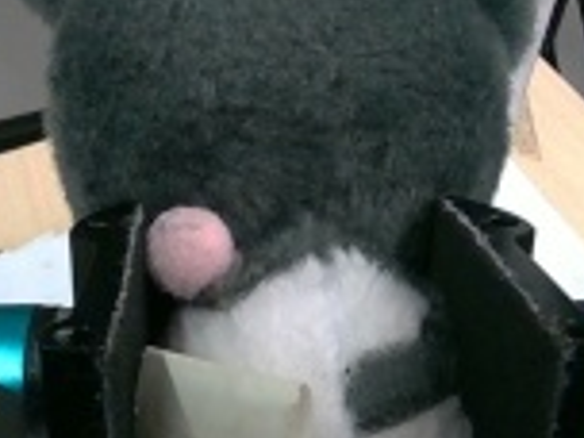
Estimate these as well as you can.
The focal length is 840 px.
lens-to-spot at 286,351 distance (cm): 9.2
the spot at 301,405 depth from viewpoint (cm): 8.1
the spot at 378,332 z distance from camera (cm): 9.5
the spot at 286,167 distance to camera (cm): 9.6
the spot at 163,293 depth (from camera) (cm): 9.8
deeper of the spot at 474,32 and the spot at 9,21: spot at 9,21
